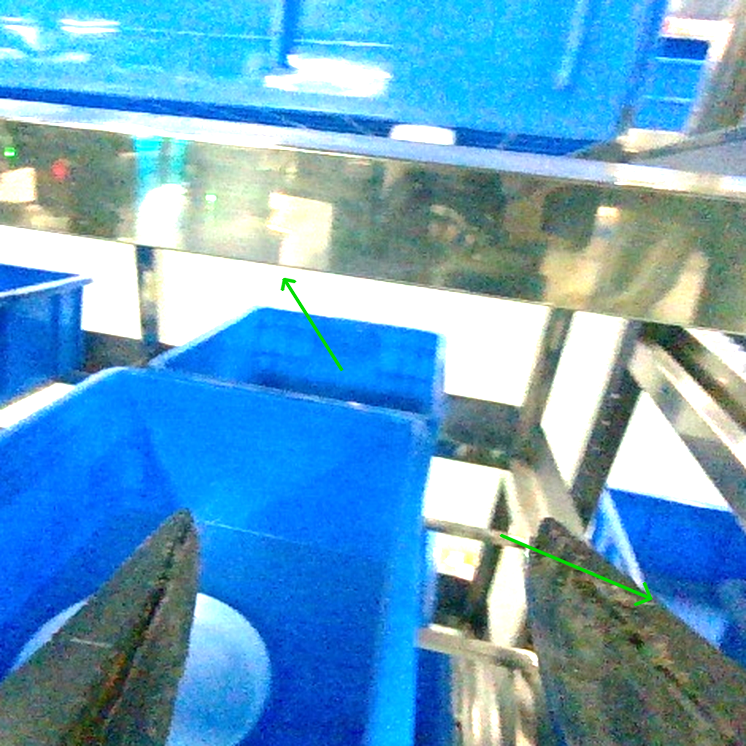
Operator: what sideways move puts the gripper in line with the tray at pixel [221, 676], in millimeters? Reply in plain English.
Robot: 76 millimetres left, approximately.
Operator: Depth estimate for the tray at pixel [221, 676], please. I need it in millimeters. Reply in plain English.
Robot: Roughly 490 millimetres from the viewpoint.
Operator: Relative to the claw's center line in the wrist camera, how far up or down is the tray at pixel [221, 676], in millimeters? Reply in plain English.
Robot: A correction of 367 millimetres down.
